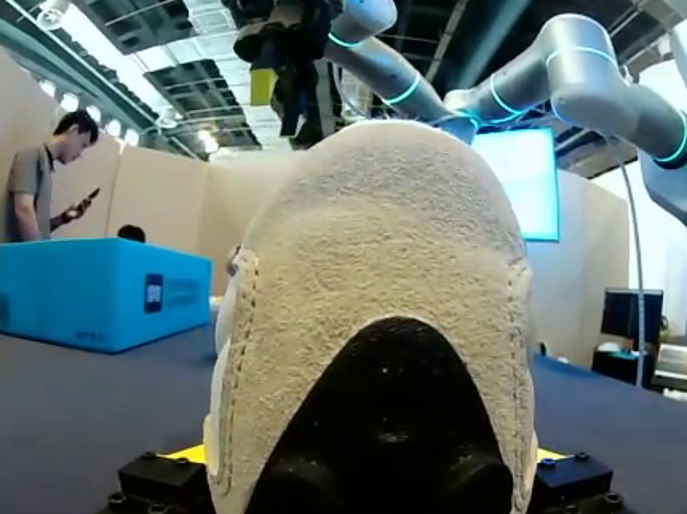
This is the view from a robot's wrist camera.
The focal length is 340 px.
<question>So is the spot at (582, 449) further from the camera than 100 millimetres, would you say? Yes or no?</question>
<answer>Yes.</answer>
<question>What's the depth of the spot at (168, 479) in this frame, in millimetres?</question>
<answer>Approx. 60 millimetres.</answer>
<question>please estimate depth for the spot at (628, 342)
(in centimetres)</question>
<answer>Approx. 178.3 centimetres.</answer>
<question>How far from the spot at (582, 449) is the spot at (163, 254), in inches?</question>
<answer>Approx. 21.8 inches.</answer>
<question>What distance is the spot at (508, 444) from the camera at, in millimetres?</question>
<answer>Approx. 53 millimetres.</answer>
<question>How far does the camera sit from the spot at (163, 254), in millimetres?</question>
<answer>Approx. 472 millimetres.</answer>
